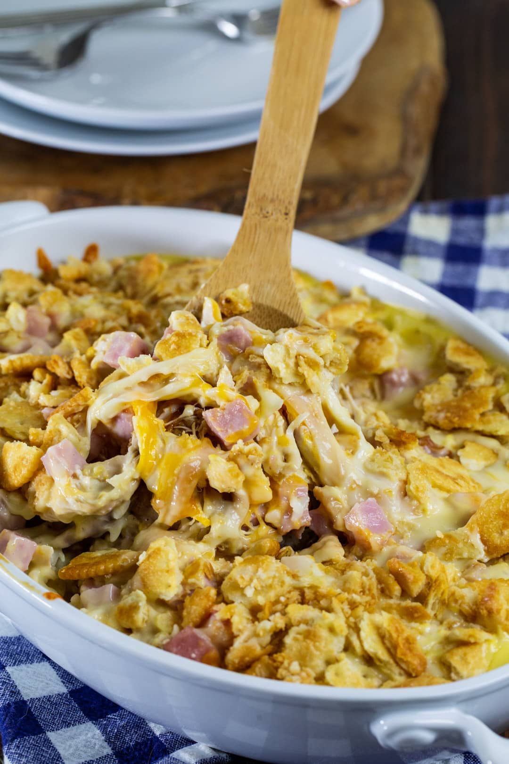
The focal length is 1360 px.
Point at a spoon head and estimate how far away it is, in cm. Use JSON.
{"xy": [262, 291], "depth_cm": 71.9}
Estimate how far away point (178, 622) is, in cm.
60.0
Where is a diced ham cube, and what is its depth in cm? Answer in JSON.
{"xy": [289, 505], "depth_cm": 64.4}
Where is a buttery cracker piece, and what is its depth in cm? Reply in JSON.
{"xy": [98, 564], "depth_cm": 61.9}
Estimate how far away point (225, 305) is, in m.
0.71
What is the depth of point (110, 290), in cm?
78.9
